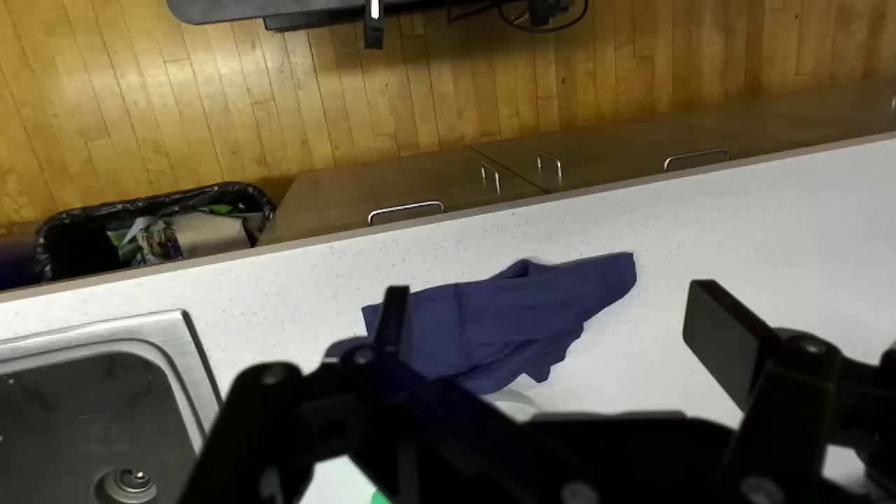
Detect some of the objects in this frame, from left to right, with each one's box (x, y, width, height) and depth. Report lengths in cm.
- stainless steel sink: [0, 311, 220, 193]; 72.4 cm
- black trash bin: [34, 182, 242, 100]; 91.2 cm
- wooden cabinet: [261, 148, 282, 96]; 94.4 cm
- dark blue cloth: [408, 253, 228, 141]; 58.4 cm
- wooden cabinet: [474, 81, 422, 111]; 99.9 cm

